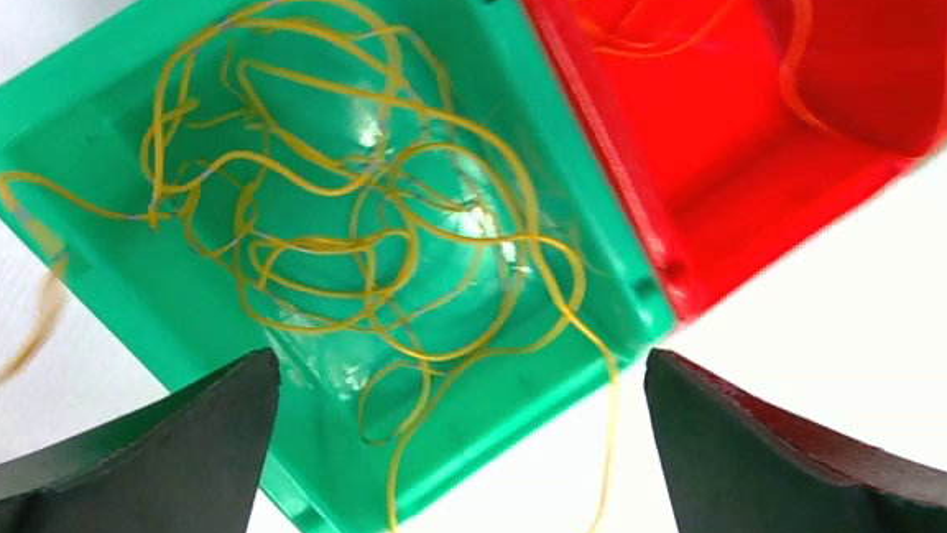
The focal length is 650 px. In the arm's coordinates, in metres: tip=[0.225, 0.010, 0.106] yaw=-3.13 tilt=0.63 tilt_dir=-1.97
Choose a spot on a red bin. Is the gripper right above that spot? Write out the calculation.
Red bin: at (860, 81)
Where the gripper would land: (390, 256)
Offset right in the picture ≈ 0.168 m
Offset up in the picture ≈ 0.061 m
Picture right, in the arm's axes = (cos(yaw), sin(yaw)) = (cos(-3.13), sin(-3.13)) = (-1.000, -0.012)
Picture up, in the arm's axes = (-sin(yaw), cos(yaw)) = (0.012, -1.000)
Move = offset right * picture right + offset up * picture up = 0.168 * (-1.000, -0.012) + 0.061 * (0.012, -1.000) = (-0.167, -0.063) m
New position = tip + move = (0.225, 0.010) + (-0.167, -0.063) = (0.058, -0.053) m
Length of the move = sqrt((-0.167)^2 + (-0.063)^2) = 0.178 m
Lined up (within 0.02 m)? 0.178 >= 0.02, so no
